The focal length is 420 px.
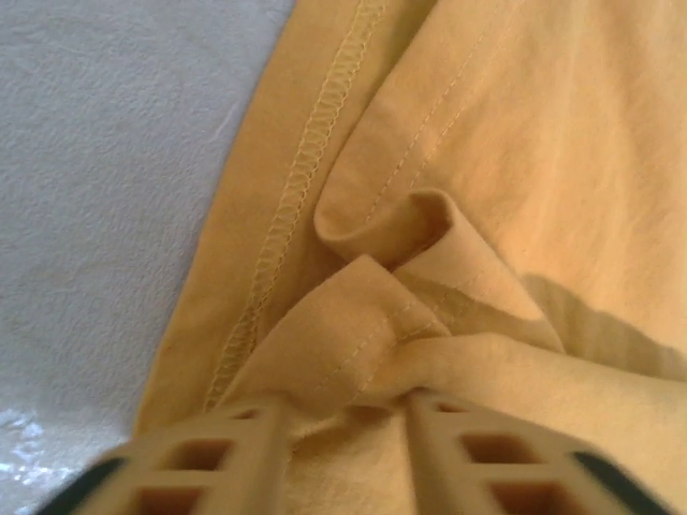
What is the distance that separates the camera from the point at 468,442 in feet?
0.234

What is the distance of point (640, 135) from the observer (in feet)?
0.463

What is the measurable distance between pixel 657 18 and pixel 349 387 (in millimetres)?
155

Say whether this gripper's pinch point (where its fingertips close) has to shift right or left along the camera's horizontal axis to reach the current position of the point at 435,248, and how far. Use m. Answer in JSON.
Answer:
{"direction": "right", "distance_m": 0.022}

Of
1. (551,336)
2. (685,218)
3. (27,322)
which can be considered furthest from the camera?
(685,218)

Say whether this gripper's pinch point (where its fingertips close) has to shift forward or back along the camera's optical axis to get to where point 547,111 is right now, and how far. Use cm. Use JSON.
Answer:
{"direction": "forward", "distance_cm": 2.7}

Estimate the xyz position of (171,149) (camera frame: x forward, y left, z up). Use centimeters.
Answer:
(9.2, 3.7, 2.3)

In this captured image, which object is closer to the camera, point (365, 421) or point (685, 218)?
point (365, 421)

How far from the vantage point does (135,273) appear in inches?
3.66

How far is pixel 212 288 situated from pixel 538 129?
100 millimetres

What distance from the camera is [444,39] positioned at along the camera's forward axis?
10.6 cm

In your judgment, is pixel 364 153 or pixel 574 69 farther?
pixel 574 69

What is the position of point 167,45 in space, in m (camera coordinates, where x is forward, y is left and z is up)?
(0.089, 0.037, 0.045)

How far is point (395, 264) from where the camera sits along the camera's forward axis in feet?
0.343

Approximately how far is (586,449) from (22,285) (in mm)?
108

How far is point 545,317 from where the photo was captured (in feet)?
0.405

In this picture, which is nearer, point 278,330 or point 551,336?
point 278,330

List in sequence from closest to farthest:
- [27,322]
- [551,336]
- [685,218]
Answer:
[27,322]
[551,336]
[685,218]

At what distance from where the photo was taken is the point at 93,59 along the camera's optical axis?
0.084m

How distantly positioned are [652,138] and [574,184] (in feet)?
0.122

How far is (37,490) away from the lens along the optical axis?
0.299ft

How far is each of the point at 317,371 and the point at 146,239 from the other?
0.156 ft

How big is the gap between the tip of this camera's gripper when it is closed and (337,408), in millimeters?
6

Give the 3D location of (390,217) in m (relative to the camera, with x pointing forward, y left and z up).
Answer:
(0.101, -0.012, 0.009)

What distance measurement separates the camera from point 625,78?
0.445 ft

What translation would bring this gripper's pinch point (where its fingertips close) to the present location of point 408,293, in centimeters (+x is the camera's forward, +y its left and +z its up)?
(0.1, -1.5, 2.6)

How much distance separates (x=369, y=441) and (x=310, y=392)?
2.4cm
